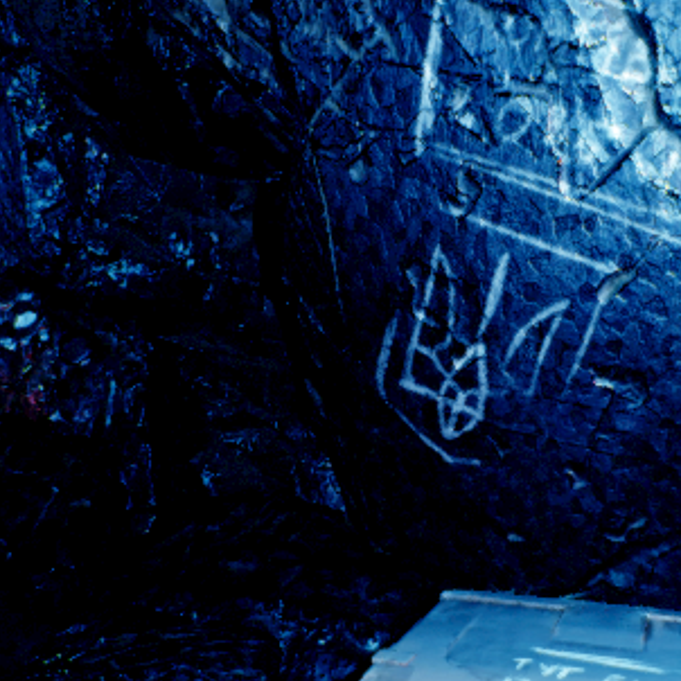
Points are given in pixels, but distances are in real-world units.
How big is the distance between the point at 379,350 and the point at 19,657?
208 centimetres

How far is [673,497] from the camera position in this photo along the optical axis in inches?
113

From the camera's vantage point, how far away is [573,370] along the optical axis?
9.34ft

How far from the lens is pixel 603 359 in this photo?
2760 millimetres

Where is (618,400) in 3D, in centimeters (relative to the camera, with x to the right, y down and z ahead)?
(116, 25, 281)

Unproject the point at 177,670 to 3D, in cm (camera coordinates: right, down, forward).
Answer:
(-59, 126, 282)

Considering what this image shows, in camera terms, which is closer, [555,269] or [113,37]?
[555,269]

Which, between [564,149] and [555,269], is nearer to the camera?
[564,149]

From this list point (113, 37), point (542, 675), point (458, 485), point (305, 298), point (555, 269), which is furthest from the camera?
point (113, 37)

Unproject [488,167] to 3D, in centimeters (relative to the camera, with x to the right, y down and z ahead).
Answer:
(57, -64, 269)

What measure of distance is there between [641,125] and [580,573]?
6.81ft

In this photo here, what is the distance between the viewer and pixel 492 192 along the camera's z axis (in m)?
2.72

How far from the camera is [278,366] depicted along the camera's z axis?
447 cm

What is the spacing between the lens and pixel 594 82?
239cm

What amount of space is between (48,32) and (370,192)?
7.20 feet

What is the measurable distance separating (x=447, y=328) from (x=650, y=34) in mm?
1354

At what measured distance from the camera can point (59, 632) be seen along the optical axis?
3.53 meters

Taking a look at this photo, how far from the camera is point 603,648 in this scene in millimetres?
2233

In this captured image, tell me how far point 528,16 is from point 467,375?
56.1 inches

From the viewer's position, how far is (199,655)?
2964 mm

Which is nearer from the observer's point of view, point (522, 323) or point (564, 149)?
point (564, 149)

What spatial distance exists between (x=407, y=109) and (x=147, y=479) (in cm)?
287

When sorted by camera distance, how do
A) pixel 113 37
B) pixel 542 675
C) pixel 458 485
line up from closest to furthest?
pixel 542 675 → pixel 458 485 → pixel 113 37
